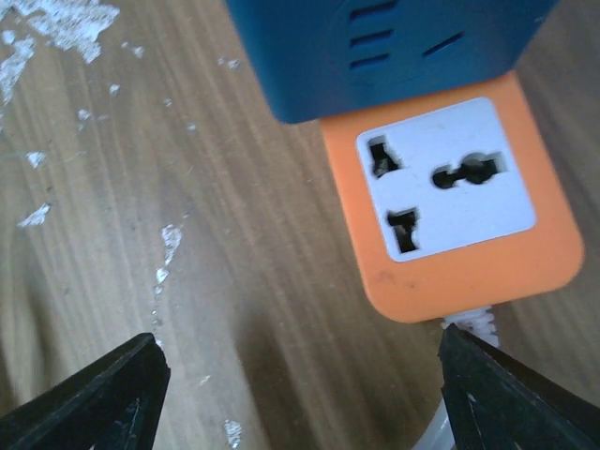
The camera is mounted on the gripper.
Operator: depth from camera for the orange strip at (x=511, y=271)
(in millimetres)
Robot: 83mm
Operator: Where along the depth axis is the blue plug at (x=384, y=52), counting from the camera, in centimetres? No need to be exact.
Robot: 7cm
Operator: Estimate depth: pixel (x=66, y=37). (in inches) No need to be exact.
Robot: 6in
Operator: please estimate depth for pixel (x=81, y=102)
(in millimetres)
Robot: 147mm
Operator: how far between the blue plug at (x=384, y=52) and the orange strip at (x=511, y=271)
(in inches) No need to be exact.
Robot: 2in
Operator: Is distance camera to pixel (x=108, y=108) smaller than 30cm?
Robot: yes
